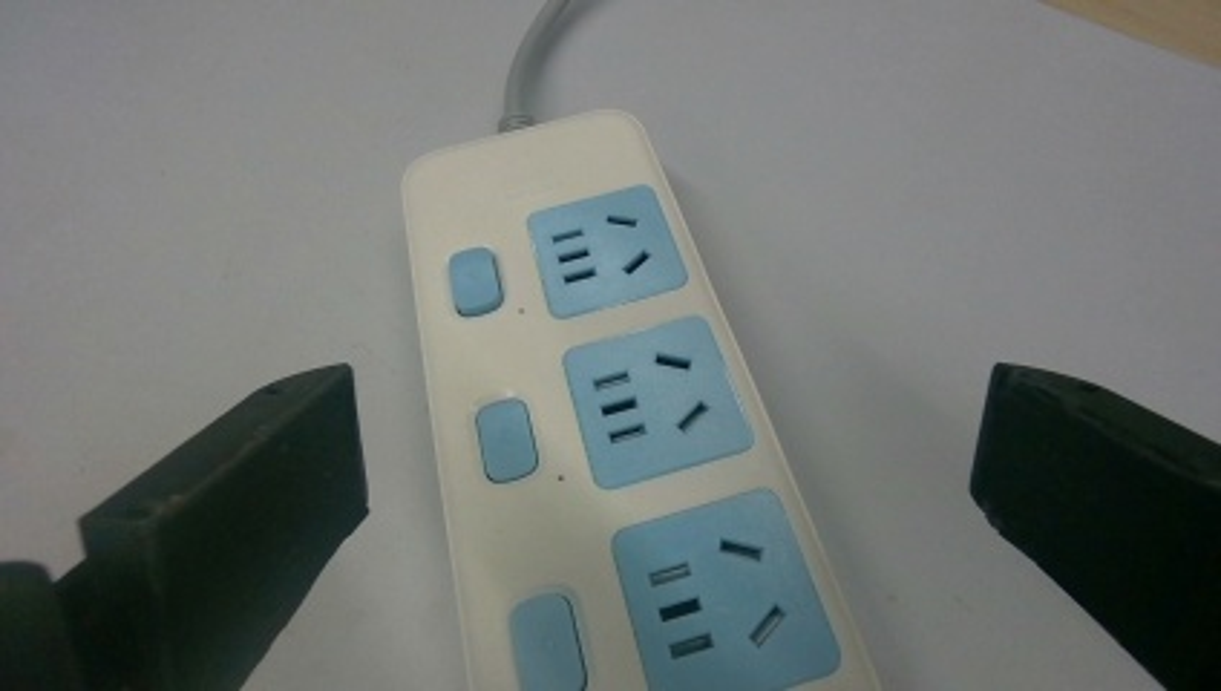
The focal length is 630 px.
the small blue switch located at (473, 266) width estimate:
11 mm
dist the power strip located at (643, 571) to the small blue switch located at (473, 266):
82 mm
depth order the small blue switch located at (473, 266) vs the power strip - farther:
the small blue switch
